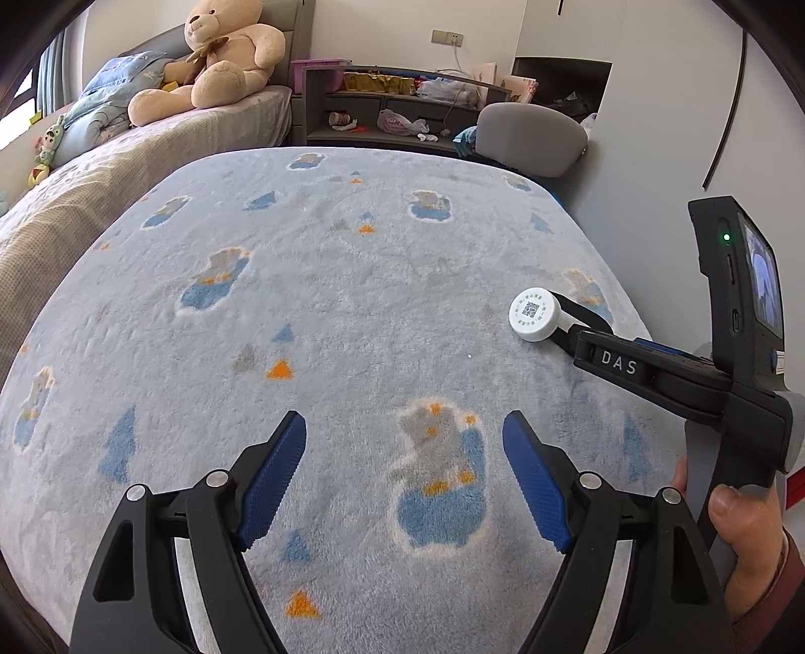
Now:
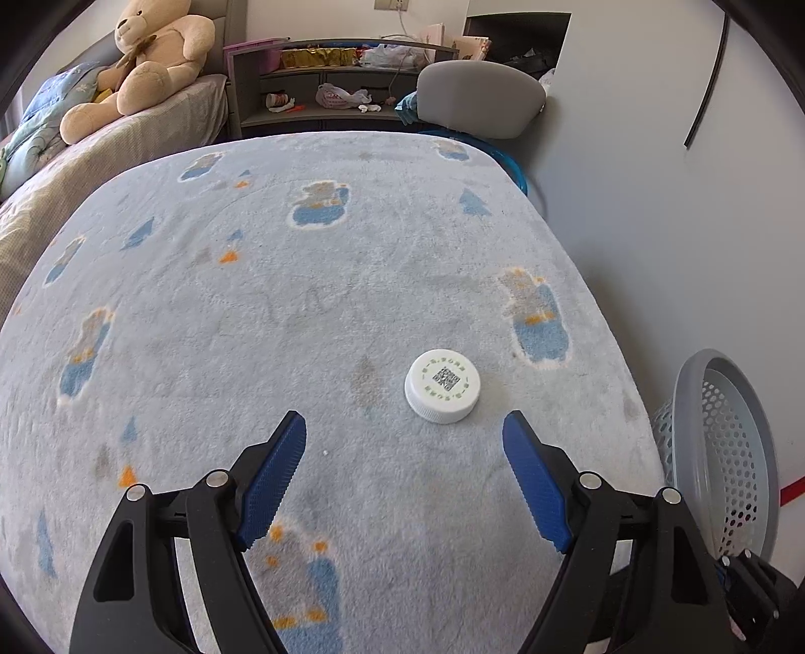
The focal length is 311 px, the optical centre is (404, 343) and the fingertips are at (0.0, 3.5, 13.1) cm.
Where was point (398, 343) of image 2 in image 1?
[507, 300]
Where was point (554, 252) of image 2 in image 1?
[599, 263]
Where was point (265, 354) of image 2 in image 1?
[415, 293]
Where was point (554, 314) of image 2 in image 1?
[602, 301]
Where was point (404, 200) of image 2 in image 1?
[492, 215]
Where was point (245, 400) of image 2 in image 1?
[403, 320]
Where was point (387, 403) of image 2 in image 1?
[506, 333]
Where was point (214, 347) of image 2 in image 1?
[370, 284]
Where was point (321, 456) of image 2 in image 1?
[466, 358]
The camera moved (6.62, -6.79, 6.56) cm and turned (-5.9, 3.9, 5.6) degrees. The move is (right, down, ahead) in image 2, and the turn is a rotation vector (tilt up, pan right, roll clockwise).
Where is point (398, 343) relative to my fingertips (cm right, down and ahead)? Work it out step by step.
Match in image 1: (507, 300)
Lens distortion: small
Corrected for the turn = (507, 300) rotated by (5.9, -3.9, -5.6) degrees = (480, 259)
Parallax in y = 259 - 343 = -84 px
Pixels from centre = 259 - 343 = -84 px
Depth = (focal length * move down - pixels from centre * move ahead) / parallax = (311 * (-6.79) - (-84) * 6.56) / (-84) = (-2111.69 - (-551.04)) / (-84) = -1560.65 / (-84) = 18.6 cm
Right of the camera = (x - centre x) * depth / focal length = (398 - 404) * 18.6 / 311 = -0.4 cm
Down from the camera = (y - centre y) * depth / focal length = (343 - 343) * 18.6 / 311 = 0.0 cm
Offset = (right, down, depth) - fingertips = (-0.4, 0.0, 18.6) - (0.0, 3.5, 13.1) = (-0.4, -3.5, 5.5) cm
If I closed now, would that point be between the fingertips? no
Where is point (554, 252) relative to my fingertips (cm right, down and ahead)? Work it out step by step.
Match in image 1: (599, 263)
Lens distortion: too large to triangulate
Estimated depth: about 25.7 cm
Right of the camera: about 14.0 cm
Down from the camera: about -8.5 cm
Offset = (right, down, depth) - fingertips = (14.0, -8.5, 25.7) - (0.0, 3.5, 13.1) = (14.0, -12.0, 12.6) cm
If I closed now, would that point be between the fingertips? no
